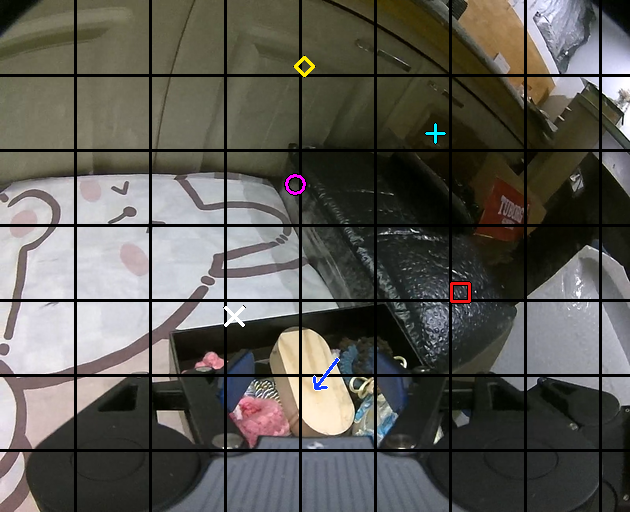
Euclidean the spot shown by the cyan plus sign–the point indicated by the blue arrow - 0.54 metres
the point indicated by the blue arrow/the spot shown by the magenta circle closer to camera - the point indicated by the blue arrow
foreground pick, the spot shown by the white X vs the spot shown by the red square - the spot shown by the white X
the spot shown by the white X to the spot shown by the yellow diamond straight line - 0.33 metres
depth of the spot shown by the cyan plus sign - 0.50 metres
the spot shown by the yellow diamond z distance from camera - 0.31 metres
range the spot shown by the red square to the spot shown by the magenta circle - 0.26 metres
